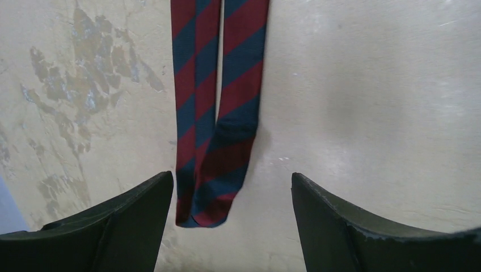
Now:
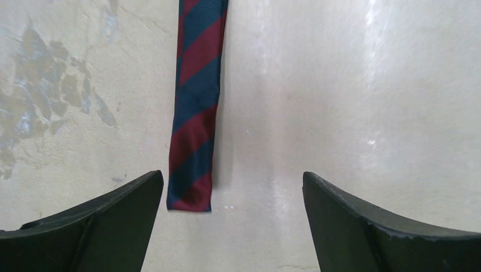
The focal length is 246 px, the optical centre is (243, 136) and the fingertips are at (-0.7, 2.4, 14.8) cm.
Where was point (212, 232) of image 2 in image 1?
[269, 185]
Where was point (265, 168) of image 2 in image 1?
[313, 121]
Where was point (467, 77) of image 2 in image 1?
out of view
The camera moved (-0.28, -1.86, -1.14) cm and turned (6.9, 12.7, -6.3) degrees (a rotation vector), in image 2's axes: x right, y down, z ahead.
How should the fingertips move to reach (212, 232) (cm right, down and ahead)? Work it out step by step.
In image 1: (269, 185)
Lens distortion: small, but the point shifts too little to triangulate reliably
Depth by eye ≈ 23.4 cm
Right of the camera = (x − centre x) × depth ÷ focal length = (212 − 243) × 23.4 ÷ 246 = -2.9 cm
Down from the camera = (y − centre y) × depth ÷ focal length = (232 − 136) × 23.4 ÷ 246 = 9.1 cm
Offset = (right, down, depth) − fingertips = (-2.9, 9.1, 23.4) − (-0.7, 2.4, 14.8) = (-2.2, 6.7, 8.6) cm
Would the fingertips close on that exact spot? no
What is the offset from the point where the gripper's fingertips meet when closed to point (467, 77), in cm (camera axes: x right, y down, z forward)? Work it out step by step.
In image 1: out of view, so can't triangulate
Depth by eye ≈ 18.2 cm
Right of the camera ≈ 16.8 cm
Down from the camera ≈ -4.5 cm
Offset = (right, down, depth) − fingertips = (16.8, -4.5, 18.2) − (-0.7, 2.4, 14.8) = (17.5, -6.9, 3.4) cm
Would the fingertips close on that exact spot? no
